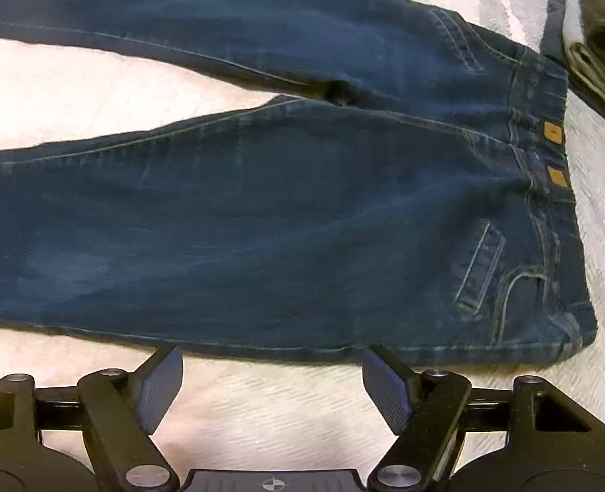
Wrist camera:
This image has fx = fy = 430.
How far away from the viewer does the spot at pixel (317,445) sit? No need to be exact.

~266 mm

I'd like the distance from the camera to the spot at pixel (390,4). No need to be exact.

~398 mm

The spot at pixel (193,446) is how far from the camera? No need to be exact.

~255 mm

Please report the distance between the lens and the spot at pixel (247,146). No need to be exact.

~322 mm

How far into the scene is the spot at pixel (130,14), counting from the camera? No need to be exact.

~365 mm

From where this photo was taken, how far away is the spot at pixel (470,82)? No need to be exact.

~384 mm

